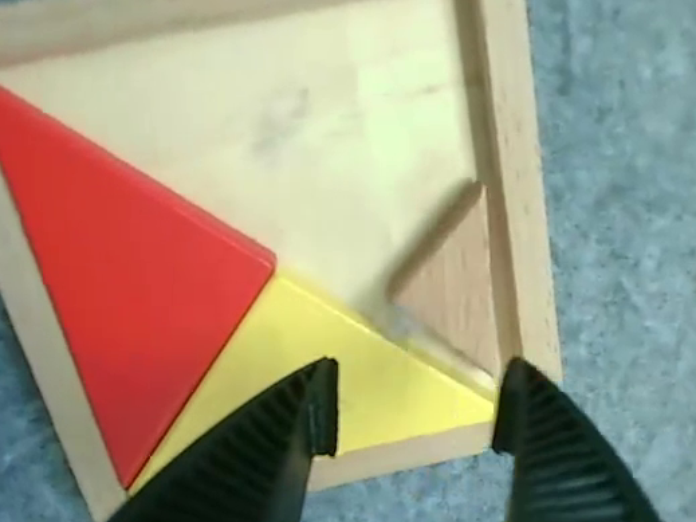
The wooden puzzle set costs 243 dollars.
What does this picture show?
It shows a robot gripper above a wooden tray puzzle that is partly filled with flat pieces.
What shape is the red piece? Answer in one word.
Triangle
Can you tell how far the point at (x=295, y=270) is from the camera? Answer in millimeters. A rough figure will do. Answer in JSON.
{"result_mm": 142}
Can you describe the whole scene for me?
A shallow wooden tray sits on a mottled blue-grey surface, with red, yellow and plain wood-coloured pieces inside it. Part of the tray is still empty. Two black ridged gripper fingers reach in from the bottom of the view.
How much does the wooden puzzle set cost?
243 dollars
